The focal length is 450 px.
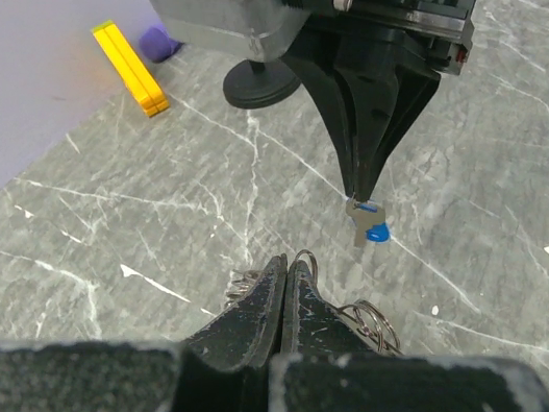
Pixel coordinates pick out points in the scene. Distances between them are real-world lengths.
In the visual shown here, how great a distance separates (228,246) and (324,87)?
0.275m

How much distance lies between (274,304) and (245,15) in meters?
0.070

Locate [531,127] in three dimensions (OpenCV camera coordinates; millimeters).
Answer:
(258, -78, 431)

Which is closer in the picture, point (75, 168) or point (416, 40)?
point (416, 40)

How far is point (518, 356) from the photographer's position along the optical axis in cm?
29.8

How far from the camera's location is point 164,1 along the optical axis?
0.408 feet

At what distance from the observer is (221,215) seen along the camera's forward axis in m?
0.475

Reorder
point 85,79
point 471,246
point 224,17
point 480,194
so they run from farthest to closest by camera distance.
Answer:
point 85,79, point 480,194, point 471,246, point 224,17

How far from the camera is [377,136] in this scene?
8.22 inches

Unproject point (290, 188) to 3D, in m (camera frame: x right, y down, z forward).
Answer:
(0.017, -0.018, 0.473)

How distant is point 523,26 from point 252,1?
568mm

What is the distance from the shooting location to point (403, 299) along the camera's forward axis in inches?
13.87

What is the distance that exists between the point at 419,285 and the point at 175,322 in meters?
0.213

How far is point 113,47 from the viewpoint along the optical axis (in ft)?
2.066

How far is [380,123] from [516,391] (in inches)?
7.05

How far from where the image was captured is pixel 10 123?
0.620m

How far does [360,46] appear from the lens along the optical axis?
15.8 cm

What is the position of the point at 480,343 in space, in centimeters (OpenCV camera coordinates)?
(15.0, 10.0, 31.2)

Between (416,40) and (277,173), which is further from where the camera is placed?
(277,173)

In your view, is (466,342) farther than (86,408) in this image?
Yes

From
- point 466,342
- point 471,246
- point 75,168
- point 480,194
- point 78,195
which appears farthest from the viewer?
point 75,168

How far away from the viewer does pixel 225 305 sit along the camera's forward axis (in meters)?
0.400

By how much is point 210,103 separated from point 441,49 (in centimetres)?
46.5
